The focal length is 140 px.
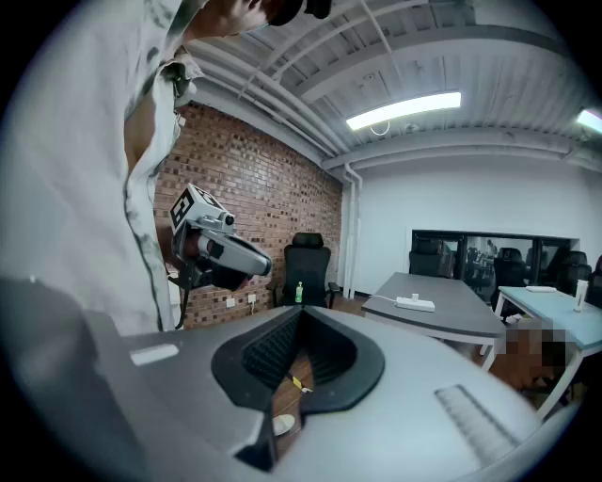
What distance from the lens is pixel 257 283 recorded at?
147.4cm

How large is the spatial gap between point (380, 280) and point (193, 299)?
8.348 feet

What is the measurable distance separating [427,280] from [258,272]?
1618 millimetres

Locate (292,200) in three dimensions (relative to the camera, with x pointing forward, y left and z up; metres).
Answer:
(1.772, 0.119, 0.503)

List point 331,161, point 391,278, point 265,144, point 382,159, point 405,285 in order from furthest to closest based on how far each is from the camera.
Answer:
point 331,161 → point 382,159 → point 265,144 → point 391,278 → point 405,285

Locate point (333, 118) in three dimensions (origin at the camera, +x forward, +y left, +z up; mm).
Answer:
(1584, -441, 1672)

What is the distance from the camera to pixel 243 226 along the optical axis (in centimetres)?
132.8

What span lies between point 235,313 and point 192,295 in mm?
475

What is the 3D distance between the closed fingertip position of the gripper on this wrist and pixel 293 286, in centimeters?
134.5

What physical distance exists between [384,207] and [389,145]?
0.999m

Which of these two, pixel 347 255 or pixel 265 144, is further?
pixel 347 255

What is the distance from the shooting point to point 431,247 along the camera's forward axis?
1648 mm

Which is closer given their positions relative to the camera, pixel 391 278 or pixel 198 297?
pixel 198 297

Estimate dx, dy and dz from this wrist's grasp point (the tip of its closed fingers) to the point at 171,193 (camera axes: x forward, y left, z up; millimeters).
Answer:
(750, 1010, 414)

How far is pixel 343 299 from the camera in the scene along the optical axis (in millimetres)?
2281

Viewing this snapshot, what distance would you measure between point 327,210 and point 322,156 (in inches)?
35.93

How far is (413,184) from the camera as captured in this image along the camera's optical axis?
1849 millimetres

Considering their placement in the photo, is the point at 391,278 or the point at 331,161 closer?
the point at 391,278

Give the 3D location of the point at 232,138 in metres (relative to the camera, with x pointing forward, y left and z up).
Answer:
(1.149, 0.675, 0.991)

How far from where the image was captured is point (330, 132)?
154.4 centimetres

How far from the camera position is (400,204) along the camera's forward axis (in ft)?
6.563

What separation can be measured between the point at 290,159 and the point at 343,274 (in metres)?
2.195

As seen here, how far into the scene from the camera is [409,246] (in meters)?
1.888

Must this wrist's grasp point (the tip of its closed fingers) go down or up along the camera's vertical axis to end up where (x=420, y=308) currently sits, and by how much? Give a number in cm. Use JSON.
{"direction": "down", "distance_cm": 29.2}

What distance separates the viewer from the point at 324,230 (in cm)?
234.0

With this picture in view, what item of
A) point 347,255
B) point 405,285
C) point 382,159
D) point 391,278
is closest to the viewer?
point 405,285

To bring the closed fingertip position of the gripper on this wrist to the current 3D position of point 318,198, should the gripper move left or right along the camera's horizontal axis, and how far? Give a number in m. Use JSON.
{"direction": "right", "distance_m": 0.272}
